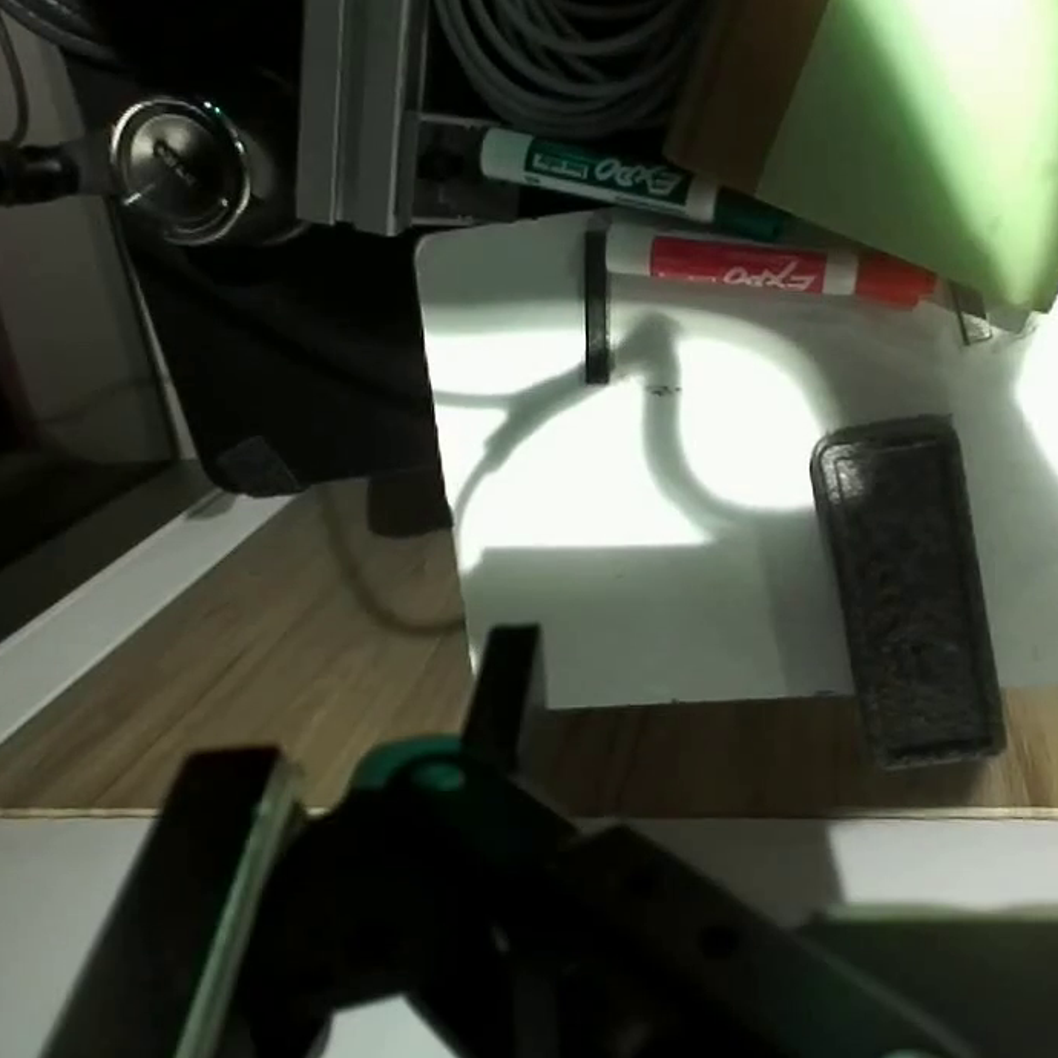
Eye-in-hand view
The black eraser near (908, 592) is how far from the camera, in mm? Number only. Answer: 426
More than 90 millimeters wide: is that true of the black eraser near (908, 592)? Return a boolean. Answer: False
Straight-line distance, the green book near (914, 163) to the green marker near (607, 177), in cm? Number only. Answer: 11
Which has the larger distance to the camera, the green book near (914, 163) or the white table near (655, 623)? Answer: white table
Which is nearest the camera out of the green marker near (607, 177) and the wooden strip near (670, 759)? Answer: green marker
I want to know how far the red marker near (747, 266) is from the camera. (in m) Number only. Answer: 0.42
